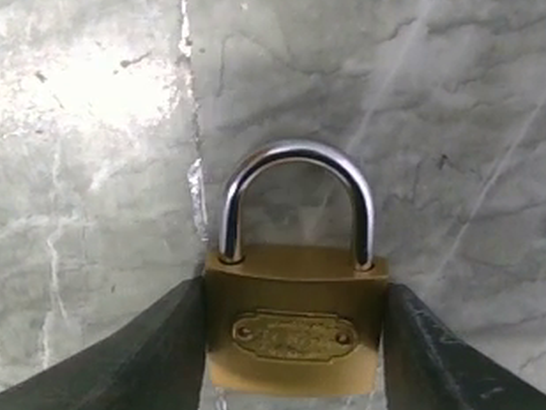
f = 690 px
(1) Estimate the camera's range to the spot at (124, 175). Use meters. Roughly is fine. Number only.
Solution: 0.14
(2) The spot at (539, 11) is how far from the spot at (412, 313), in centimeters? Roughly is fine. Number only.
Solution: 6
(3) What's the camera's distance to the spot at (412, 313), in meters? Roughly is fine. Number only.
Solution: 0.12
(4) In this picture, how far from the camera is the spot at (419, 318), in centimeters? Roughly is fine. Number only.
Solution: 12
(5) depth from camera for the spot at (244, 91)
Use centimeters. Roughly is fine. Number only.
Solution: 13
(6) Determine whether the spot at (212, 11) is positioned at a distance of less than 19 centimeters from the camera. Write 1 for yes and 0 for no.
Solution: 1
